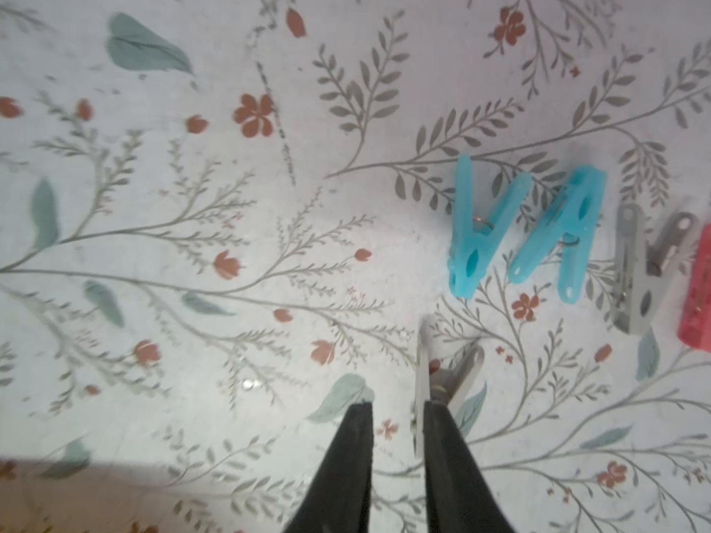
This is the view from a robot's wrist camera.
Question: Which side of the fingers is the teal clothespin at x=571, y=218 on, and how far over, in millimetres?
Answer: 73 mm right or so.

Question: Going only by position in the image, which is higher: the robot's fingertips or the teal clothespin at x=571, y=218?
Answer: In the image, the teal clothespin at x=571, y=218 appears higher than the robot's fingertips.

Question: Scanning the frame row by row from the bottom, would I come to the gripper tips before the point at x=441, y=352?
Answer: Yes.

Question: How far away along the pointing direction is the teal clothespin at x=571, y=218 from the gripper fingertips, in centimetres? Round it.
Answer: Roughly 7 cm.

